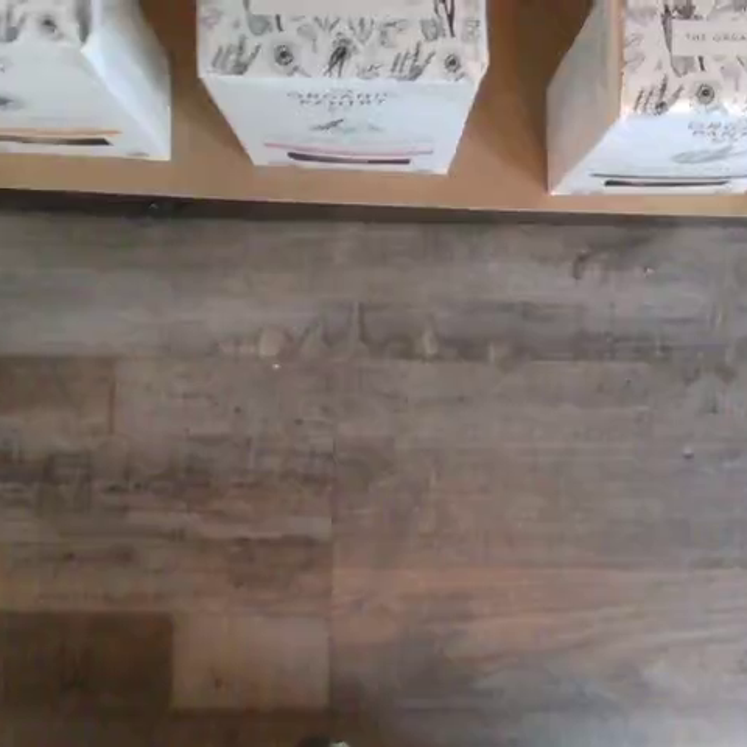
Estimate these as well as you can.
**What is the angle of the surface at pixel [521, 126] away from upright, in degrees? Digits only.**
88

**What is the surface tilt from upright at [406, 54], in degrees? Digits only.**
78

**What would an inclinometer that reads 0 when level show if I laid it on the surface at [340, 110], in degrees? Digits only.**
89

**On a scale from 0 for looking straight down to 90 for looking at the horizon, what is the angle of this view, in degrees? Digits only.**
2

